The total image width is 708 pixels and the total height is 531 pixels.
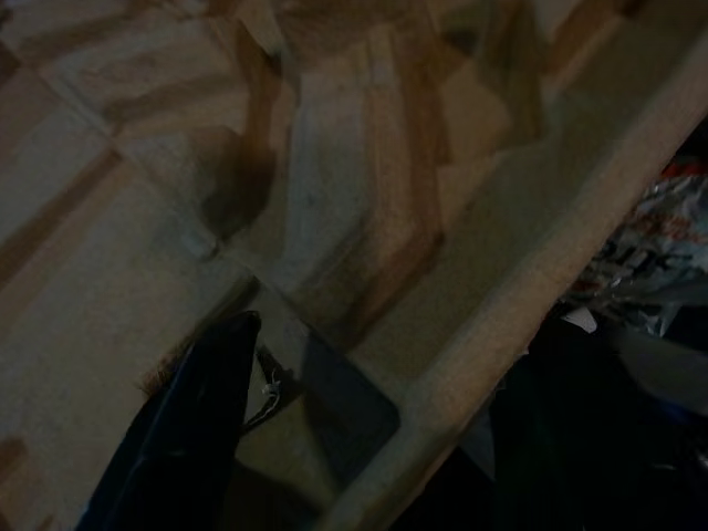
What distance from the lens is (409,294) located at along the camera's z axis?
104 millimetres

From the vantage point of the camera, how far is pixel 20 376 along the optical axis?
0.127 m

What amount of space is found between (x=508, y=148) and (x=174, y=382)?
0.332 ft

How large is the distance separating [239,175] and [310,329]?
0.147 feet

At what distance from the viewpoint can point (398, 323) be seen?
103 mm

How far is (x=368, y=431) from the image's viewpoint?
107mm

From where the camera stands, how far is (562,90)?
0.356 feet

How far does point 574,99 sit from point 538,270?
2.04 inches

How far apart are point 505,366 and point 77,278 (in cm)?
12.9

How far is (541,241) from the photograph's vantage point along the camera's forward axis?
83 millimetres

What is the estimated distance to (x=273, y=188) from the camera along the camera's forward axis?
117mm

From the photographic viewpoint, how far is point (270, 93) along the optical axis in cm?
12.4

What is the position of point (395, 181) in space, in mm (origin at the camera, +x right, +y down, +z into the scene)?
(10, -19, 106)

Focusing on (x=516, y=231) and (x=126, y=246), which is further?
(x=126, y=246)

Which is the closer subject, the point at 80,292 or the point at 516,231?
the point at 516,231

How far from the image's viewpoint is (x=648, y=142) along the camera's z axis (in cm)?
8.2

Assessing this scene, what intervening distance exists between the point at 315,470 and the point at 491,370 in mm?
54

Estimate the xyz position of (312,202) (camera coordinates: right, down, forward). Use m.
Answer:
(-0.010, -0.014, 0.109)

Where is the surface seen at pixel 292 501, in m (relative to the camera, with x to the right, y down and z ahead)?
(-0.015, 0.058, 0.107)

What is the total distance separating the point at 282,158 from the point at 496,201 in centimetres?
5.6
